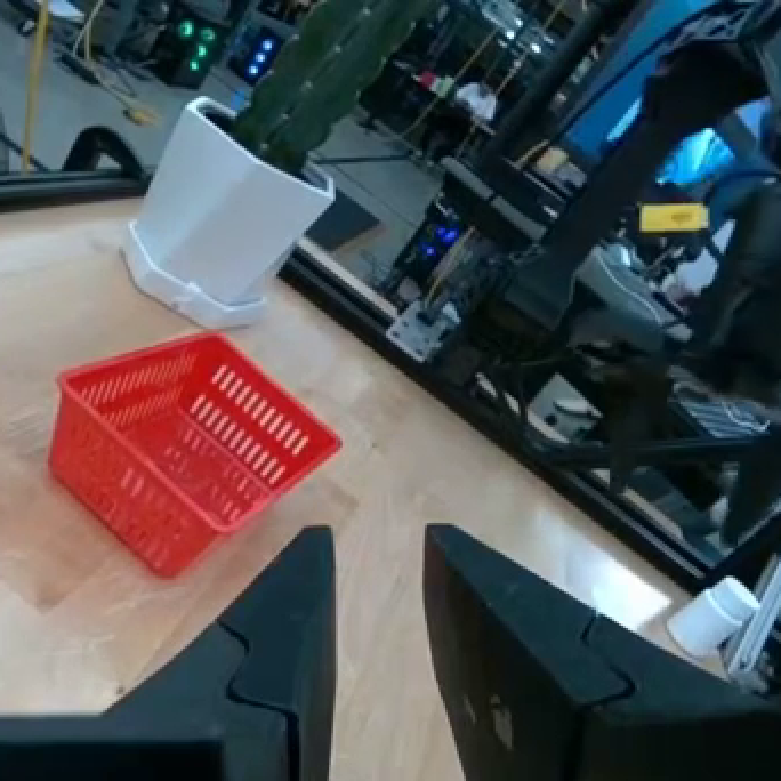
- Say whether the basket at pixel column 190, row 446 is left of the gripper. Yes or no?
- Yes.
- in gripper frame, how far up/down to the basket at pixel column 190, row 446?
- Move the gripper 4.8in down.
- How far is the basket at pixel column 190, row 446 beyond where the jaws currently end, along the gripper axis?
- Around 13.3in forward.
